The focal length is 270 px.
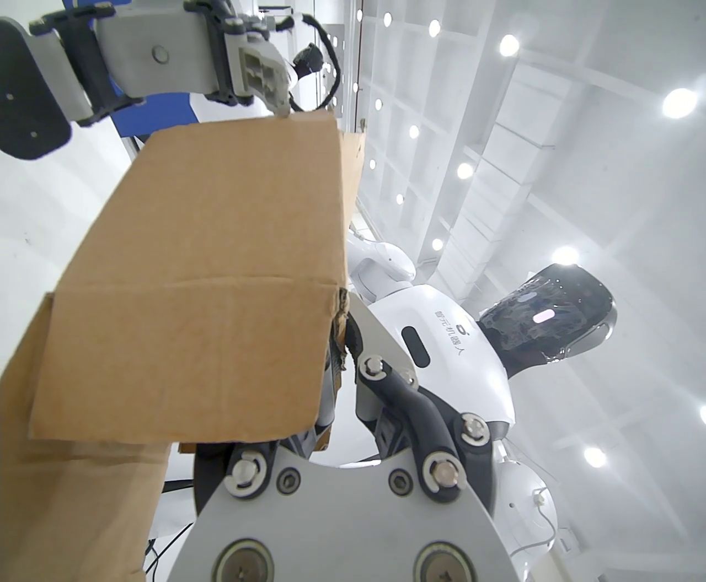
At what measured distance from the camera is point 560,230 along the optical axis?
11.252 ft

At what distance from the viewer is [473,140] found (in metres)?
4.219

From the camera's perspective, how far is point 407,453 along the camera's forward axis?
2.59 inches

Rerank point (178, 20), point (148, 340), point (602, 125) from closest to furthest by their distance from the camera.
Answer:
point (148, 340), point (178, 20), point (602, 125)

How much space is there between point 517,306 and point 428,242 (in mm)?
5124

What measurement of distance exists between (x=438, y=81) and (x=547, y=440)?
239.06 inches

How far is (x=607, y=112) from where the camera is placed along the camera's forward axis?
2.796m

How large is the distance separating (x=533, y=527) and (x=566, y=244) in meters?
4.245

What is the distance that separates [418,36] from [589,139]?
11.488ft

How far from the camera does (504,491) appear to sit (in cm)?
33.3

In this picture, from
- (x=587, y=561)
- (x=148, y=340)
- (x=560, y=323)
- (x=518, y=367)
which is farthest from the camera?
(x=587, y=561)

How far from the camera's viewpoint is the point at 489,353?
42.0 centimetres

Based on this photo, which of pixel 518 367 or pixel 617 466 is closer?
pixel 518 367

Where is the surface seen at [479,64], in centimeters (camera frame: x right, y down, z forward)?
(192.3, -331.2, 350.9)

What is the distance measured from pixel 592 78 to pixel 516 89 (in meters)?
0.969

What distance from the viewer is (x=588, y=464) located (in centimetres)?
326.3

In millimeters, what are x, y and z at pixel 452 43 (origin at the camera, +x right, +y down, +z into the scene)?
(1712, -4042, 3903)

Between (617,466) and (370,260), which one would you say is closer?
(370,260)

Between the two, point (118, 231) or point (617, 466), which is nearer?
point (118, 231)

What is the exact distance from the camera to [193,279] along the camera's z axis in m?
0.061

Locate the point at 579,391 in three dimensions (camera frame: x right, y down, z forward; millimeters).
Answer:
(3126, 1228, 3310)

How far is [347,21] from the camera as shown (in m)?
5.357

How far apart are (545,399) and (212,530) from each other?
4990mm
